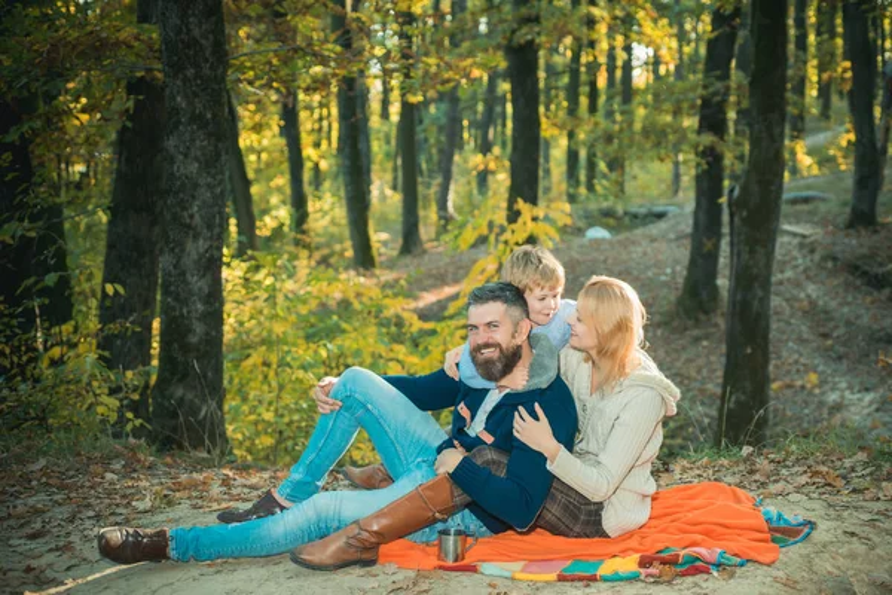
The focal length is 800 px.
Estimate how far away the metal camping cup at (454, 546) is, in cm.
426.6
